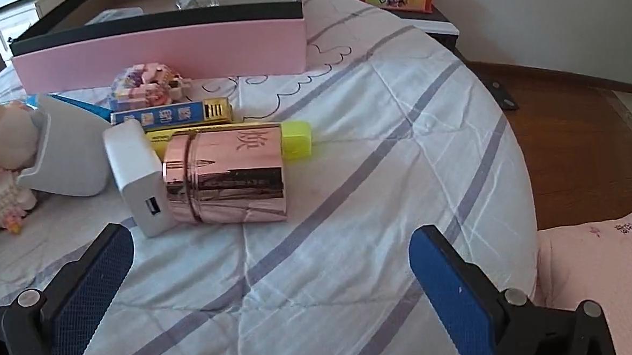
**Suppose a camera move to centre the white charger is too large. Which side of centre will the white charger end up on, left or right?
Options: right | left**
right

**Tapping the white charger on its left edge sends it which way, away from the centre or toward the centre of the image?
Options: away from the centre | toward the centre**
toward the centre

